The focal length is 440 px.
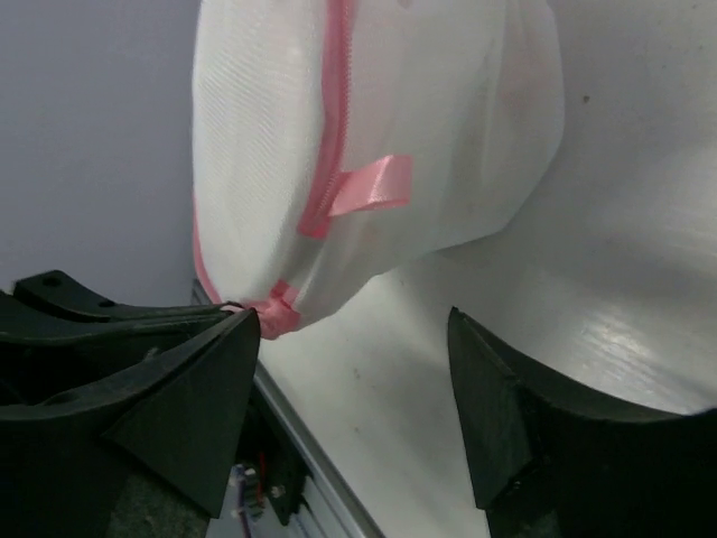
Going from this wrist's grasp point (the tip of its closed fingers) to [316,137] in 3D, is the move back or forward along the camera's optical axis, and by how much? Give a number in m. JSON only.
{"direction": "back", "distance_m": 0.033}

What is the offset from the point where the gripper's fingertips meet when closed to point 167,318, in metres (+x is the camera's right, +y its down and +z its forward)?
(-0.068, 0.001, 0.011)

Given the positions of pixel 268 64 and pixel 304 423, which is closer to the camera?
pixel 268 64

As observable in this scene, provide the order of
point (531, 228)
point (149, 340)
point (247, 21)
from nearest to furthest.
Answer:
point (247, 21), point (149, 340), point (531, 228)

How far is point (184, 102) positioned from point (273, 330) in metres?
0.533

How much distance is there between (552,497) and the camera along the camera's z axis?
0.065 m

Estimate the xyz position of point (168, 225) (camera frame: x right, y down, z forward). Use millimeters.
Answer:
(-282, -58, 620)

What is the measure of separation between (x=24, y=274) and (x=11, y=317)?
471mm

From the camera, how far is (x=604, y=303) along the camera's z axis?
0.174m

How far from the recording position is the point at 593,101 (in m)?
0.178

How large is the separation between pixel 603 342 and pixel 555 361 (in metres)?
0.024

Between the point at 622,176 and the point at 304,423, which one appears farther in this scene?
the point at 304,423

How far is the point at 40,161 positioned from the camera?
517 millimetres

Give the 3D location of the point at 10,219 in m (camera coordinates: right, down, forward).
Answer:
(-0.426, -0.057, 0.519)

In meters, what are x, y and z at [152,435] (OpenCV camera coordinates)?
(-0.038, 0.030, 0.077)

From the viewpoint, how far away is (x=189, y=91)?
58.0 cm

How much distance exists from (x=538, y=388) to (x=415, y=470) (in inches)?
8.23

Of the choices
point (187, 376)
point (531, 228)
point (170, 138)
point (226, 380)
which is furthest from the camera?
point (170, 138)

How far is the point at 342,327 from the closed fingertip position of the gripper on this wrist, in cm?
18.9

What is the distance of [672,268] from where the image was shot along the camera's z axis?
0.154 metres

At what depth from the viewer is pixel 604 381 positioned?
17.3cm

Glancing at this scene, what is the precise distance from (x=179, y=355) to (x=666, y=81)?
0.183 meters

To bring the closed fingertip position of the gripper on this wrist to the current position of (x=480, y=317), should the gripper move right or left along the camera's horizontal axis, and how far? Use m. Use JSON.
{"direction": "right", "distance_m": 0.063}

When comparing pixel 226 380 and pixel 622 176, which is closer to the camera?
pixel 226 380

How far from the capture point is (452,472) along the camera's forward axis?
0.240 metres

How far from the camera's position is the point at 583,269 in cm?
18.1

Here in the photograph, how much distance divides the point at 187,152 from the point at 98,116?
11.1cm
